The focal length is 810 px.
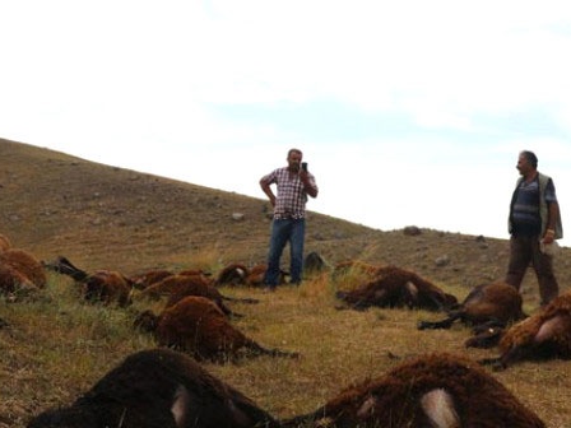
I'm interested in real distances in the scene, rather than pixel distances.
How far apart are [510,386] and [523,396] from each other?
349 mm

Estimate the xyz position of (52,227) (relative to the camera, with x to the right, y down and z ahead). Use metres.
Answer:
(-6.36, 0.37, 22.16)

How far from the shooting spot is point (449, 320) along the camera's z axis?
7788mm

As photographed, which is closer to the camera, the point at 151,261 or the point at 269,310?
the point at 269,310

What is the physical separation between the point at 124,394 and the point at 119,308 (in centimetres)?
405

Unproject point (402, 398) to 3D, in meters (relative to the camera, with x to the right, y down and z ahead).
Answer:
(0.49, 0.77, 3.40)

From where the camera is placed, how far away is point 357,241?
1932 centimetres

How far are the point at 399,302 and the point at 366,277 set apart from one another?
1895 mm

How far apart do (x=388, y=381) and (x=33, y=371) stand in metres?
1.94

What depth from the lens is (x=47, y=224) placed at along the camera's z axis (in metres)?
22.4

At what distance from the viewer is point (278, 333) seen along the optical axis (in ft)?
23.6

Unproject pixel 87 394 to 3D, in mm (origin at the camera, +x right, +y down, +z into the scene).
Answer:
(-790, 719, 3231)

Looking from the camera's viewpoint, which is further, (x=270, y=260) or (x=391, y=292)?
(x=270, y=260)

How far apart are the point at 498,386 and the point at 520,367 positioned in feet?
8.46

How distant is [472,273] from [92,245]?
31.5 ft

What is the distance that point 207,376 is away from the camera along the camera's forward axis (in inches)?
137

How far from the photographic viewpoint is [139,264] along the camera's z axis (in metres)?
17.4

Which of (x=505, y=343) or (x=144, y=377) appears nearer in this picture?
(x=144, y=377)

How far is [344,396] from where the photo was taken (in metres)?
3.63

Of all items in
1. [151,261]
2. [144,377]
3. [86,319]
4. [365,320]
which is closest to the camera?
[144,377]

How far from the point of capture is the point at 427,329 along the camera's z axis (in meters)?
7.80

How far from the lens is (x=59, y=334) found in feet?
17.8

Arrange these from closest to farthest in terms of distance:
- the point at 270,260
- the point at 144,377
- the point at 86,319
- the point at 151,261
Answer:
the point at 144,377 → the point at 86,319 → the point at 270,260 → the point at 151,261
